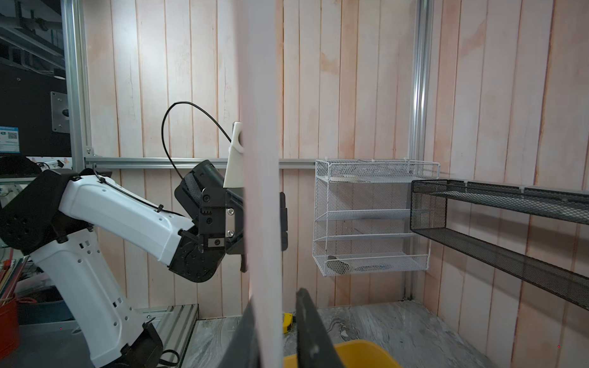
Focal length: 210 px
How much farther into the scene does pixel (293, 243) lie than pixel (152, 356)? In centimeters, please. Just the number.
35.2

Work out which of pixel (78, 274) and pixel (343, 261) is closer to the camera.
pixel (78, 274)

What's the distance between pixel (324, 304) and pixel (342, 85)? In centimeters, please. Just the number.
68.1

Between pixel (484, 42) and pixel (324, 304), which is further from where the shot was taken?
pixel (324, 304)

